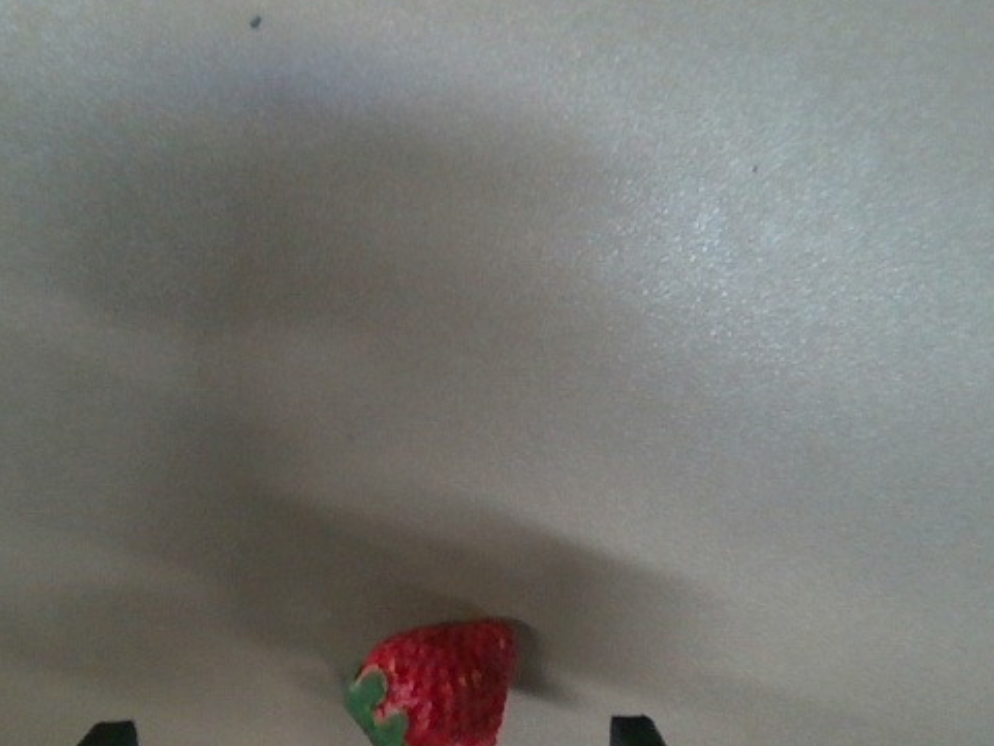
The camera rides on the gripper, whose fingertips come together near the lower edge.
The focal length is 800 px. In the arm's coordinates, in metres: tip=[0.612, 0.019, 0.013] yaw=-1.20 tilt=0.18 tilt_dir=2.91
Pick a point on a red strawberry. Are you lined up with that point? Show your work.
Red strawberry: pixel (426, 695)
Spot straight below the gripper: (376, 730)
Gap right in the picture ≈ 0.011 m
Gap up in the picture ≈ 0.013 m
Picture right, in the arm's axes = (cos(yaw), sin(yaw)) = (cos(-1.20), sin(-1.20)) = (0.362, -0.932)
Picture up, in the arm's axes = (-sin(yaw), cos(yaw)) = (0.932, 0.362)
Move = gap right × picture right + gap up × picture up = 0.011 × (0.362, -0.932) + 0.013 × (0.932, 0.362) = (0.016, -0.006) m
Goal = tip + move = (0.612, 0.019) + (0.016, -0.006) = (0.628, 0.013) m
Length of the move = √(0.016² + (-0.006)²) = 0.017 m
Lined up (within 0.02 m)? 0.017 < 0.02, so yes
